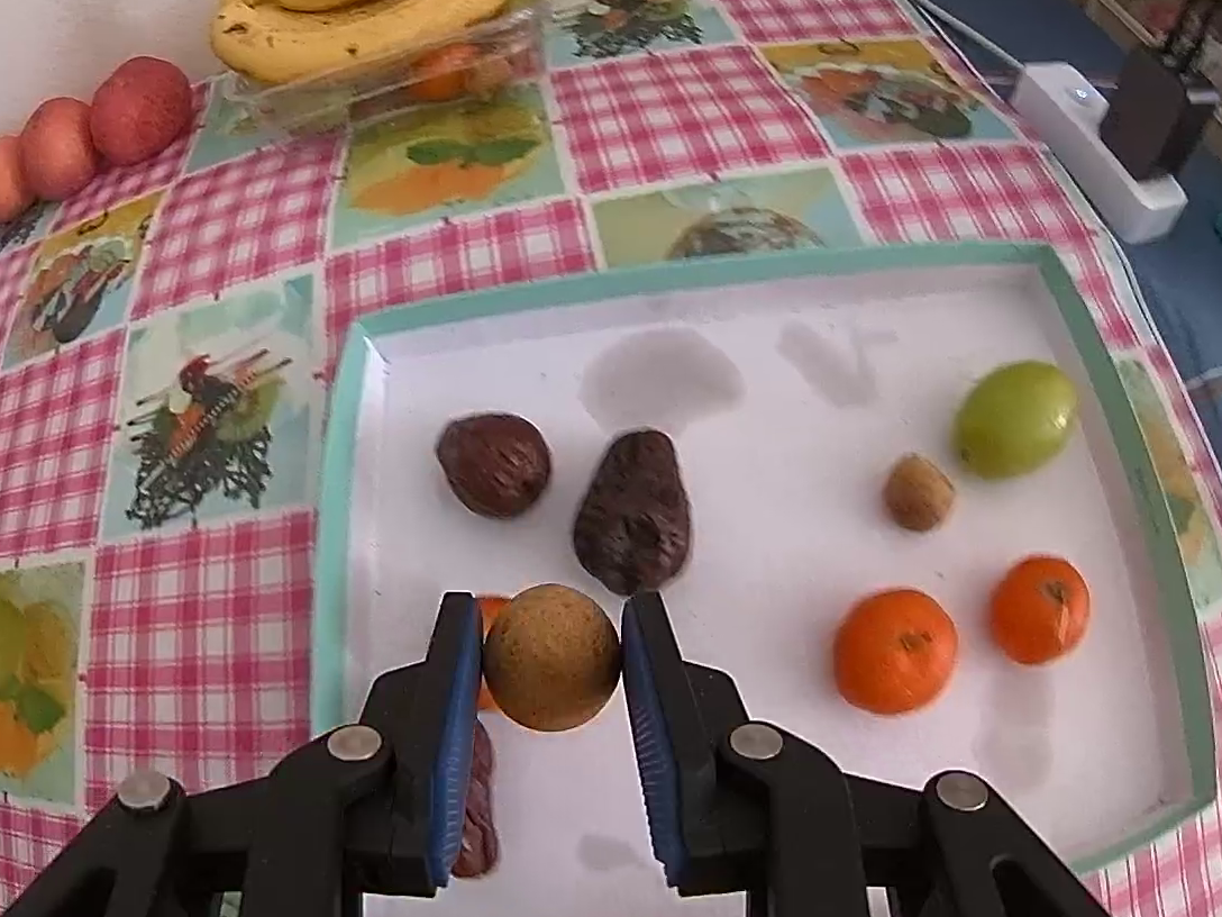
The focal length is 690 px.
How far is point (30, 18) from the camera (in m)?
0.355
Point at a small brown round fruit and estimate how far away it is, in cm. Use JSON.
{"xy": [549, 650], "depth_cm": 11.2}
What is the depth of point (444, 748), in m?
0.078
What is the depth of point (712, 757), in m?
0.076
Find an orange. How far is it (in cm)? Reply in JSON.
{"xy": [899, 639], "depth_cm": 16.9}
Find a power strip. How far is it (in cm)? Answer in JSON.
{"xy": [1055, 97], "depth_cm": 26.6}
